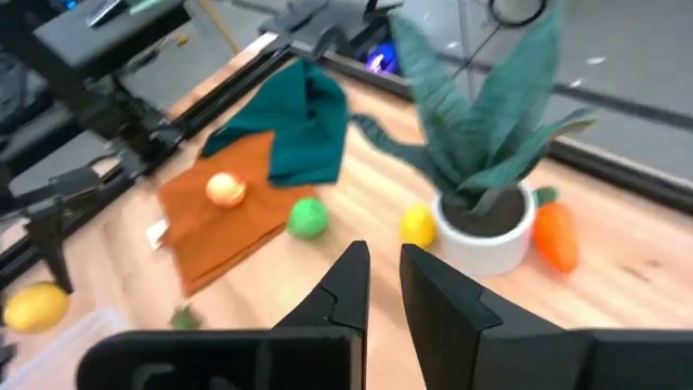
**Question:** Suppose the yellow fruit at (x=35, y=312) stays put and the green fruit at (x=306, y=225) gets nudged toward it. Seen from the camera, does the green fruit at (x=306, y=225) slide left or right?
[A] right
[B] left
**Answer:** B

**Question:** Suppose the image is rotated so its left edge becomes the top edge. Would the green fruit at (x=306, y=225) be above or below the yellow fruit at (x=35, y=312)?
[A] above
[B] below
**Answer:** B

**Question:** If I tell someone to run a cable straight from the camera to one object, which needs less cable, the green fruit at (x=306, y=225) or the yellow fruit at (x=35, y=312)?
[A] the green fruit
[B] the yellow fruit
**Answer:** B

